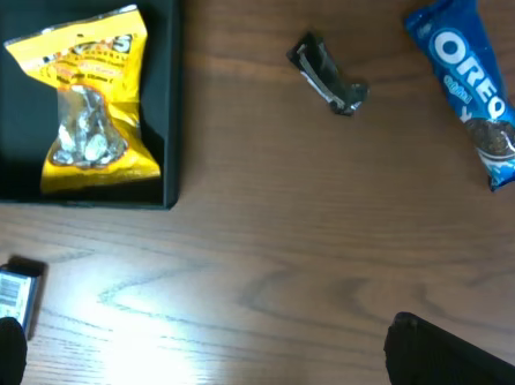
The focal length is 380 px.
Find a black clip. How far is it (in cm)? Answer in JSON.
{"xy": [327, 75], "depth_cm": 34.0}
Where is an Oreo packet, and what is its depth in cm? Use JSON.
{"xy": [483, 98], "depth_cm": 32.1}
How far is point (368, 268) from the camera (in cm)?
37.1
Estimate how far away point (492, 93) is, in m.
0.316
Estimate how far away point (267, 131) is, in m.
0.363
